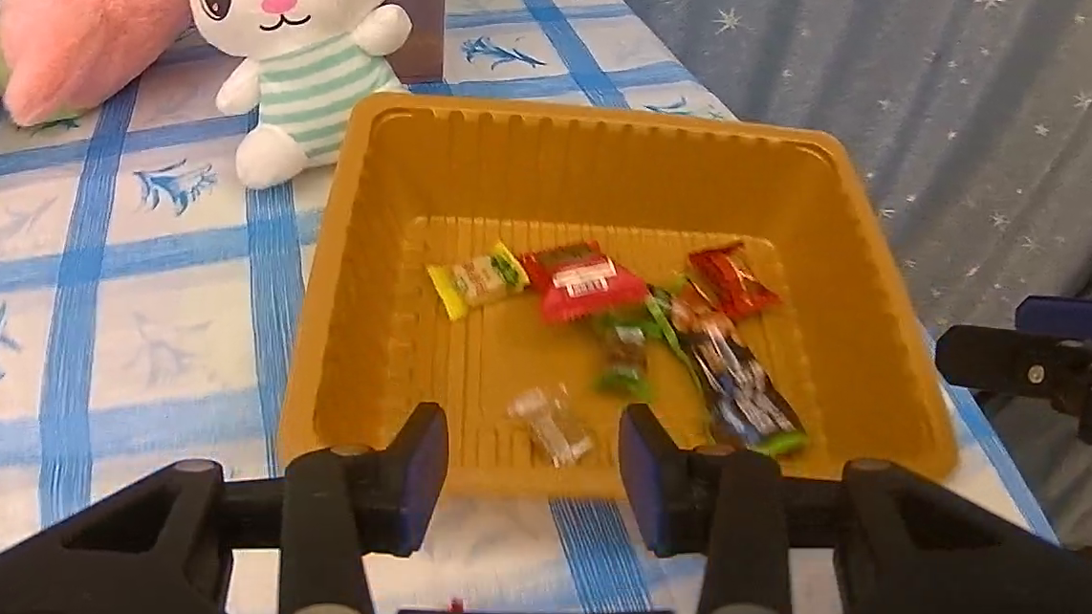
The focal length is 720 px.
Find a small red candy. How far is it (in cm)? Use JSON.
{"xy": [731, 279], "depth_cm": 37.1}
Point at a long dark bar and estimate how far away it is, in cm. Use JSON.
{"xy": [731, 378], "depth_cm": 32.5}
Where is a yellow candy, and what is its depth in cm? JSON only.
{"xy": [478, 279], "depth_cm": 35.8}
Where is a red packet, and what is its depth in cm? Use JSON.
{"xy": [581, 279], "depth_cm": 33.2}
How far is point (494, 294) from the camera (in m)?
0.358
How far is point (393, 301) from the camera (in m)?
0.356
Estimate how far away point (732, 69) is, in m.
0.773
